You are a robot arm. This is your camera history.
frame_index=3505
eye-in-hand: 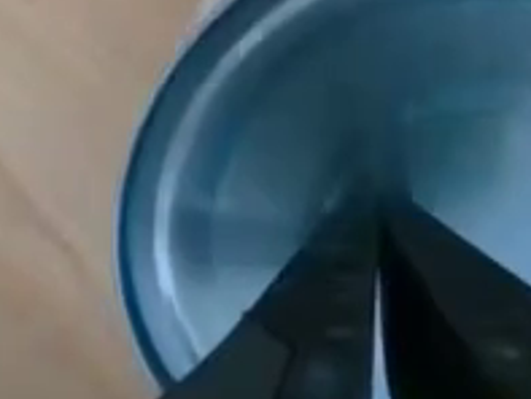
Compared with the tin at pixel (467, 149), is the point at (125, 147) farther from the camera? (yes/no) yes
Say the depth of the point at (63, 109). Roughly 13.3 cm.
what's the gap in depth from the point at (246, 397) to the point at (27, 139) 7.1 cm farther.
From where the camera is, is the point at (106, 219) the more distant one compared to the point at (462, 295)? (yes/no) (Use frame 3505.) yes
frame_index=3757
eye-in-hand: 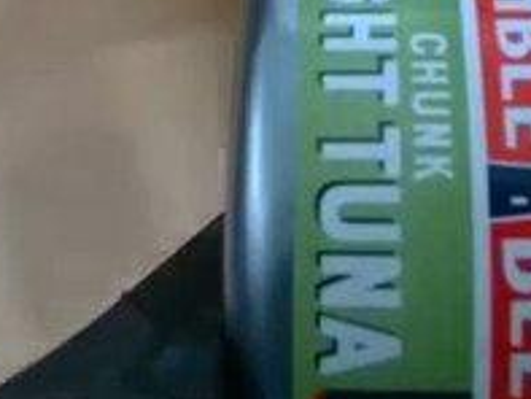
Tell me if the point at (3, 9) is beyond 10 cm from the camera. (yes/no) yes
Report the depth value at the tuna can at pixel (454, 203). Roughly 7.3 cm.
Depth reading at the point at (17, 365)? Its depth is about 23.8 cm.
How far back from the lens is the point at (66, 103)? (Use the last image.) 26.2 cm from the camera.
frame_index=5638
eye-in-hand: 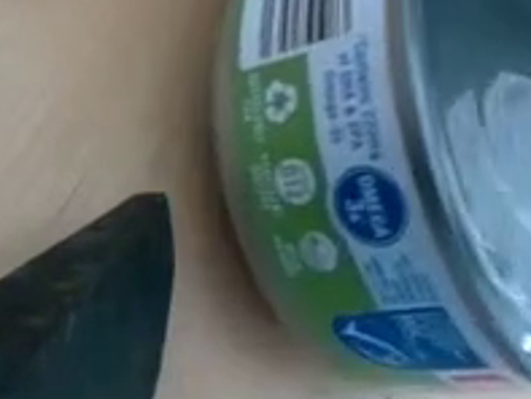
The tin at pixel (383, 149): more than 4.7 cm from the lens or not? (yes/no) yes
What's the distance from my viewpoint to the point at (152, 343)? Roughly 10.2 cm from the viewpoint.
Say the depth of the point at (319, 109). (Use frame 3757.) Depth: 7.6 cm.
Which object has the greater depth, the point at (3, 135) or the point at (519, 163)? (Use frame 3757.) Farther: the point at (3, 135)
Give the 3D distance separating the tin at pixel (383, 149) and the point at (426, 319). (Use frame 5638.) About 2.5 cm, straight-line.
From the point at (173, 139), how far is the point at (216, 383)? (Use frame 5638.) I get 3.5 cm.
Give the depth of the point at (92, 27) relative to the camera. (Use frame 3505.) Its depth is about 12.7 cm.
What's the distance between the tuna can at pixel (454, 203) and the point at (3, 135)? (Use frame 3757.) Best guess: 20.1 cm.
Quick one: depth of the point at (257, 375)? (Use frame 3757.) Around 7.5 cm.
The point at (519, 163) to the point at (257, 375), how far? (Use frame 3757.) I'd say 2.8 cm.
